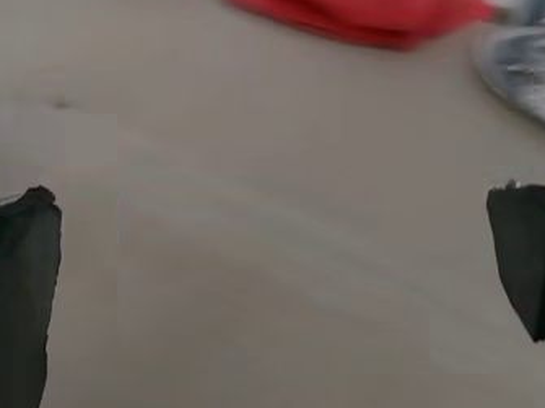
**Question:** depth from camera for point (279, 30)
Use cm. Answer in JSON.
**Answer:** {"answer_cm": 50.8}

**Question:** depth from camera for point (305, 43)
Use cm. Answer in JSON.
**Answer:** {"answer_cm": 49.5}

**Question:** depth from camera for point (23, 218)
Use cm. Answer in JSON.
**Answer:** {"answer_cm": 8.2}

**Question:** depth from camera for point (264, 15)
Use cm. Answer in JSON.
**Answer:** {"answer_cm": 52.8}

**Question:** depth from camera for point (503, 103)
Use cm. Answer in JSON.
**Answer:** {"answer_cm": 46.6}

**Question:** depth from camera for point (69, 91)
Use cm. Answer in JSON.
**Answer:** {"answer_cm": 38.4}

